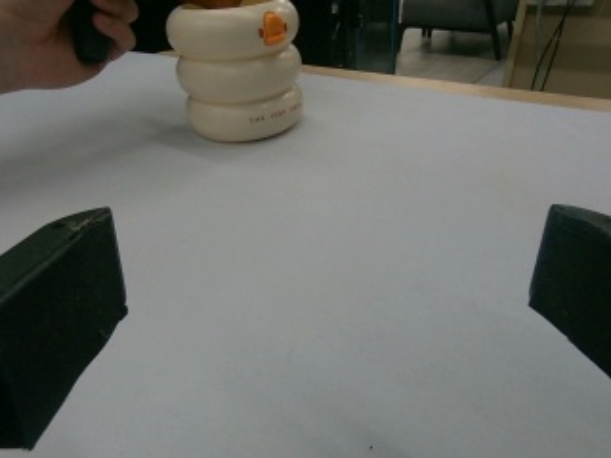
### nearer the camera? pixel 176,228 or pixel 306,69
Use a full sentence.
Comparing pixel 176,228 with pixel 306,69, the nearer to the camera is pixel 176,228.

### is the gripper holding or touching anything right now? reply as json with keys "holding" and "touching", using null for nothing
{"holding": null, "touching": null}

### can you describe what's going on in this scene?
two dark gripper fingers are open over a mostly empty pale tabletop. toward the back there's a cream object shaped like stacked rings with an orange bit on it, and a person's hand holding something black is at the upper left. behind the table you can see part of a grey chair or sofa and some cables.

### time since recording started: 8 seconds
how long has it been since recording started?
8 seconds

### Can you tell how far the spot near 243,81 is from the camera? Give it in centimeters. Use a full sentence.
The spot near 243,81 is at a depth of 31.0 cm.

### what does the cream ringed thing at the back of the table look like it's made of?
it looks like smooth, shiny plastic or something similar.

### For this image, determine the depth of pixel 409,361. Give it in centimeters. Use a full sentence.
The distance from the camera to pixel 409,361 is 16.2 cm.

